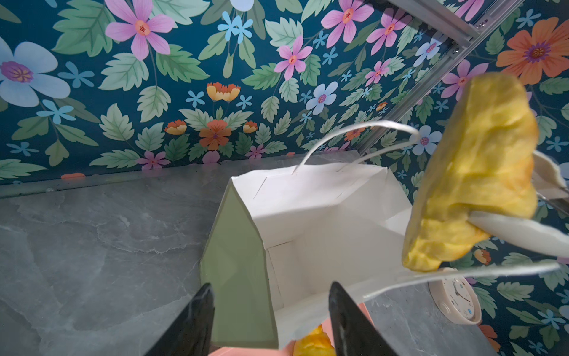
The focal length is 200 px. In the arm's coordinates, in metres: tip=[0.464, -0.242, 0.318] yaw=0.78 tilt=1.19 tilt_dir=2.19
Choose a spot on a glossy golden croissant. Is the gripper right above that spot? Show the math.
Glossy golden croissant: at (477, 176)
Where the gripper would land: (199, 339)
Offset right in the image ~ 0.098 m
Offset up in the image ~ 0.049 m
Image right, in the arm's axes = (cos(yaw), sin(yaw)) = (cos(0.78), sin(0.78)) = (0.711, 0.703)
Image up, in the arm's axes = (-sin(yaw), cos(yaw)) = (-0.703, 0.711)
Move = offset right * image right + offset up * image up = 0.098 * (0.711, 0.703) + 0.049 * (-0.703, 0.711) = (0.035, 0.104) m
Goal = tip + move = (0.464, -0.242) + (0.035, 0.104) = (0.499, -0.138) m
Distance to move = sqrt(0.035**2 + 0.104**2) = 0.110 m
Lined up (within 0.02 m)? 0.110 >= 0.02, so no
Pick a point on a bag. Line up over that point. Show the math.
Bag: at (329, 208)
Where the gripper would land: (199, 339)
Offset right in the image ~ 0.146 m
Offset up in the image ~ 0.147 m
Image right, in the arm's axes = (cos(yaw), sin(yaw)) = (cos(0.78), sin(0.78)) = (0.711, 0.703)
Image up, in the arm's axes = (-sin(yaw), cos(yaw)) = (-0.703, 0.711)
Move = offset right * image right + offset up * image up = 0.146 * (0.711, 0.703) + 0.147 * (-0.703, 0.711) = (0.000, 0.207) m
Goal = tip + move = (0.464, -0.242) + (0.000, 0.207) = (0.464, -0.035) m
Distance to move = sqrt(0.000**2 + 0.207**2) = 0.207 m
Already lined up (within 0.02 m)? 0.207 >= 0.02, so no
